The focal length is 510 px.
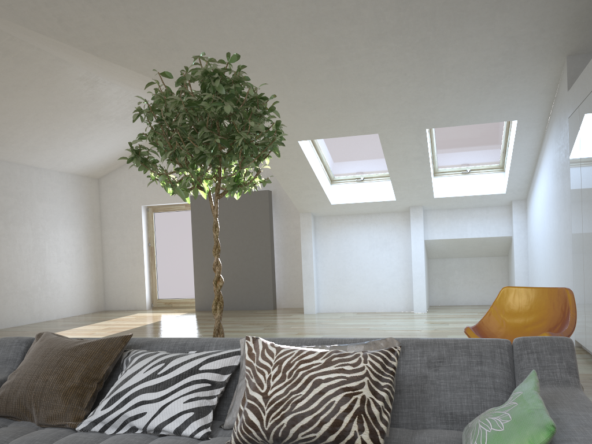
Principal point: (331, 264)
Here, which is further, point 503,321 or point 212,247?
point 212,247

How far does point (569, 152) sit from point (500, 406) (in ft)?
14.0

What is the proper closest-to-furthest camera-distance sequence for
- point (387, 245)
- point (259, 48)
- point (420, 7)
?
point (420, 7) → point (259, 48) → point (387, 245)

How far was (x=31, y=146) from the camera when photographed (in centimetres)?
844

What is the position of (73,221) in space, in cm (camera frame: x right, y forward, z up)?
(-504, 1002, 85)

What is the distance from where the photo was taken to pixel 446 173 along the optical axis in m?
7.87

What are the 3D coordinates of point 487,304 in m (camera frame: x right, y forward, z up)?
(2.74, 8.99, -0.70)

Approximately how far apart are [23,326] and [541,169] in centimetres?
841

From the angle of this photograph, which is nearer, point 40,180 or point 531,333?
point 531,333

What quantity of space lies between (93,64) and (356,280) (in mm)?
4914

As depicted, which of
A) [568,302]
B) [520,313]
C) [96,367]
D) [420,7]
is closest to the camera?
[96,367]

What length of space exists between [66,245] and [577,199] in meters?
8.93

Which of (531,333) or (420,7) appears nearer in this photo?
(531,333)

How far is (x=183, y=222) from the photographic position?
10.6 m

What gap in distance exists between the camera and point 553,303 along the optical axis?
363 cm

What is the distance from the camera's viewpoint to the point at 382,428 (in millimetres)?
1547

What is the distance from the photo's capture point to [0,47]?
605 cm

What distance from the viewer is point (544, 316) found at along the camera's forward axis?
3.66m

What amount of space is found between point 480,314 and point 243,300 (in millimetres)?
4392

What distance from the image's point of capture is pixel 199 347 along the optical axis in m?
2.14

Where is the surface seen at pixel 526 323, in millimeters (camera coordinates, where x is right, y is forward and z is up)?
(1417, 3720, -427)

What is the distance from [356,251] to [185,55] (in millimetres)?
4347

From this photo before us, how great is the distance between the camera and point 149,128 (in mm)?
9529
